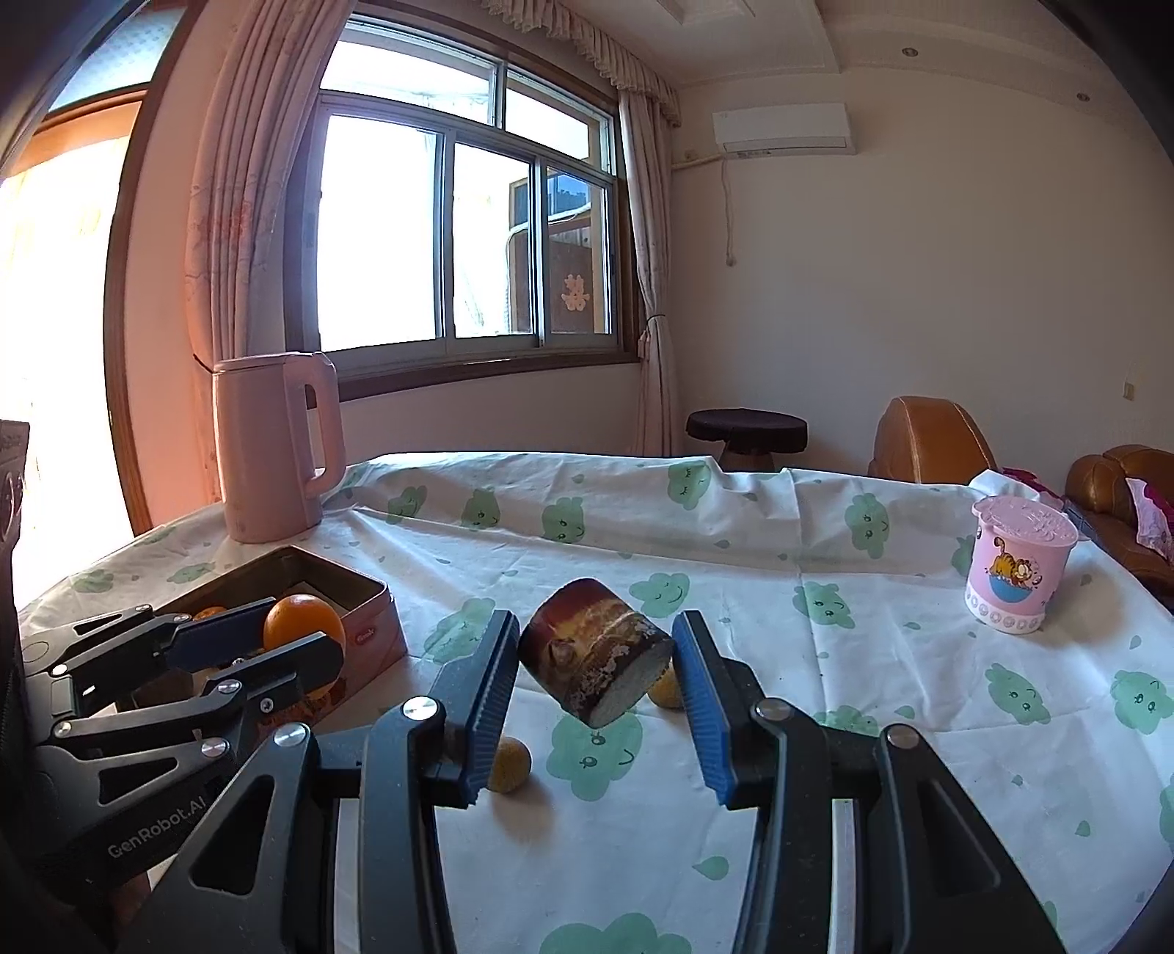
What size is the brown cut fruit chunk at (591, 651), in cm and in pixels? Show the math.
Actual size ≈ 3.1 cm
Edge pixels: (551, 696), (631, 607)
Apparent size = √((631 − 551)² + (696 − 607)²) = 120 px
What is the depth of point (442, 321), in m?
1.435
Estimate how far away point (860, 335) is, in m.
1.902
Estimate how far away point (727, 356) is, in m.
2.357
